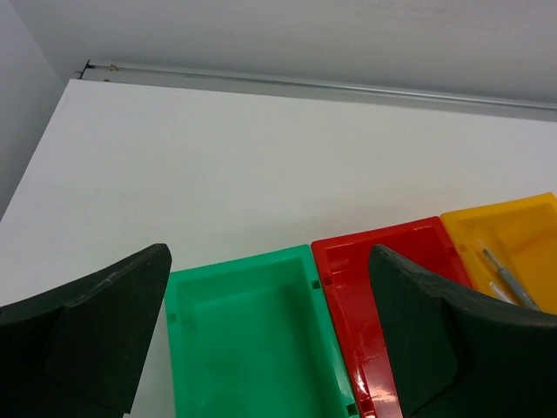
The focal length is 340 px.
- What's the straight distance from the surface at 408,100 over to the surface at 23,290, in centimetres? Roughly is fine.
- 52 cm
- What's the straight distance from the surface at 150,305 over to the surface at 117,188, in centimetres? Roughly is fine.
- 29 cm
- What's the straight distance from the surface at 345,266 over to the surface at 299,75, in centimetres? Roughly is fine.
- 32 cm
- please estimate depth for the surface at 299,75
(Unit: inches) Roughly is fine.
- 20 in
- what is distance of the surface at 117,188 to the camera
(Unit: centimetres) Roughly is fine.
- 38 cm
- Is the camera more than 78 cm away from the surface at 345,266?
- no
